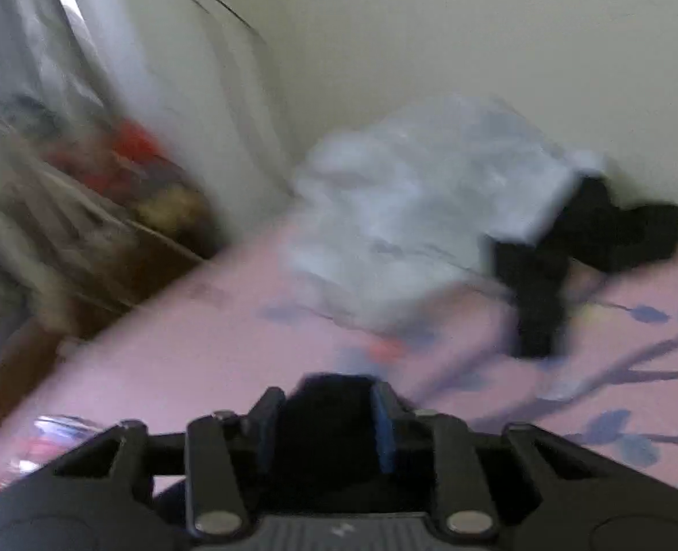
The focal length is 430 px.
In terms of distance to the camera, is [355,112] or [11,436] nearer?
[11,436]

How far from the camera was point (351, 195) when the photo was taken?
34.9 centimetres

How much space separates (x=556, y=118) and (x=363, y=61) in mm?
221

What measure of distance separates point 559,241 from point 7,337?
687 millimetres

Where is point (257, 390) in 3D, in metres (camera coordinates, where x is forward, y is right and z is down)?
(0.273, -0.055, 0.076)

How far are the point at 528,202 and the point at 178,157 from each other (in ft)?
1.72

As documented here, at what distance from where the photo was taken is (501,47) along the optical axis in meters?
0.30

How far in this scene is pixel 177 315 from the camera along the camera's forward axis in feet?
1.34

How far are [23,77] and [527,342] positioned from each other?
174.1 centimetres

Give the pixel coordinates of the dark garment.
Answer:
(327, 429)

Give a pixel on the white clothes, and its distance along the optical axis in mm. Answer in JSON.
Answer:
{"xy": [419, 218], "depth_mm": 301}

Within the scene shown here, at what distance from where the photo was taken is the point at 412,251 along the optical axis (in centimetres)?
29.3

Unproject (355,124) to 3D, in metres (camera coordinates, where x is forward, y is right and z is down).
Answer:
(0.496, 0.020, -0.183)

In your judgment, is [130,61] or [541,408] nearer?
[541,408]

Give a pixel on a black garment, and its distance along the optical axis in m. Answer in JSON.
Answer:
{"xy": [585, 239], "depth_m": 0.251}

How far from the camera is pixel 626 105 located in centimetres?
24.2

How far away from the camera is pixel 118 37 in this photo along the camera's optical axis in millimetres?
543

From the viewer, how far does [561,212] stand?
253 mm

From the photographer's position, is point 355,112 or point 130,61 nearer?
point 355,112

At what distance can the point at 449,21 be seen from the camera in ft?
1.04
